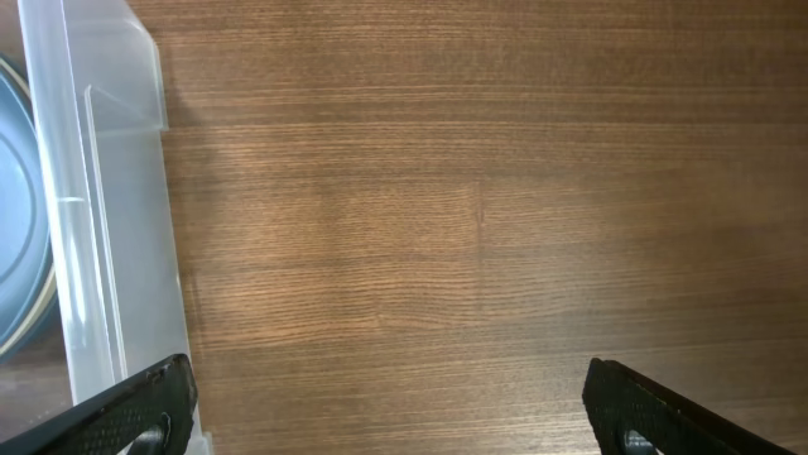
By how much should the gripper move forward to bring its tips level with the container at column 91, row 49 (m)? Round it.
0.11
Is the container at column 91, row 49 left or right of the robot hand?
left
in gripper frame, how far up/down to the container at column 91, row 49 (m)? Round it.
0.07 up
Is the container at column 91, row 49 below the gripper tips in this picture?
no
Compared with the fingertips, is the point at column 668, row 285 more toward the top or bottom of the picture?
top
